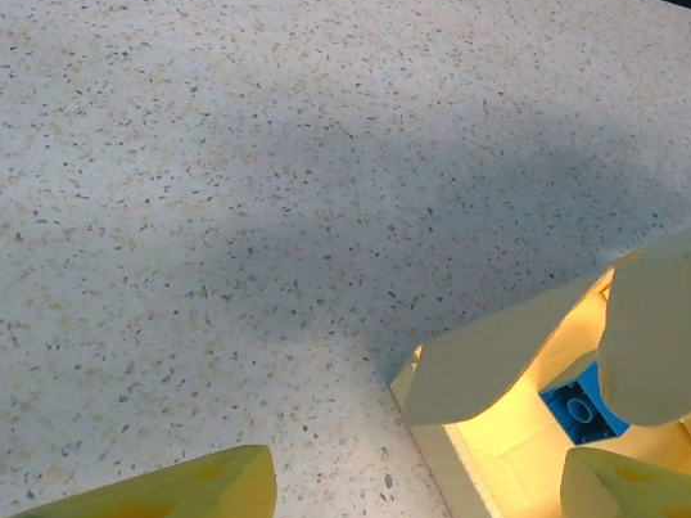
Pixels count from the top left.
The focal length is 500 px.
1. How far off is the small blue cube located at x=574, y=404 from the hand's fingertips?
16.5 cm.
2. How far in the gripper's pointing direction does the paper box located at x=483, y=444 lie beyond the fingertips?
10.7 cm.
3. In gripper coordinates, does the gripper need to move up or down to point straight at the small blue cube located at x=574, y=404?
Down.
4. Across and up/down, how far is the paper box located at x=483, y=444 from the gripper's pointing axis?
Right: 3.0 cm and down: 9.6 cm.
